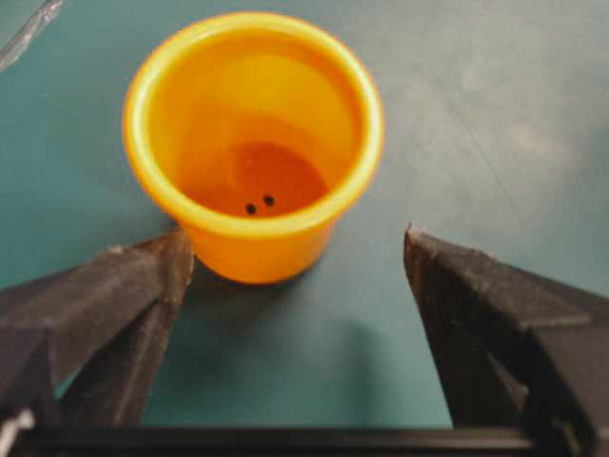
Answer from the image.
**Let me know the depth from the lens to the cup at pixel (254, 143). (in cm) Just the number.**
17.4

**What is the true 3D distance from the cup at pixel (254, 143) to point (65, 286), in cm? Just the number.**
8.6

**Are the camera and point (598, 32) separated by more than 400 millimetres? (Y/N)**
N

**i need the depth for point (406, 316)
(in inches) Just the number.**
7.0

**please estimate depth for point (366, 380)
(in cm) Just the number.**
17.1

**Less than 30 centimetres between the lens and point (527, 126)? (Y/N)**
Y

